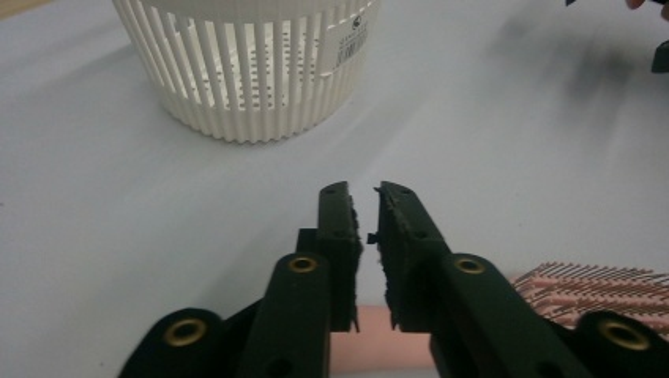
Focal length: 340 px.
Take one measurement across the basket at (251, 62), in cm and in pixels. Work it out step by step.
Actual span: about 12.2 cm
Edge pixels: (147, 71), (358, 71)
Span in the image = 358 - 147 = 211 px
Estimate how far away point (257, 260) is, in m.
0.174
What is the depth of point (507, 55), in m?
0.312
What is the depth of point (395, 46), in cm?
29.8
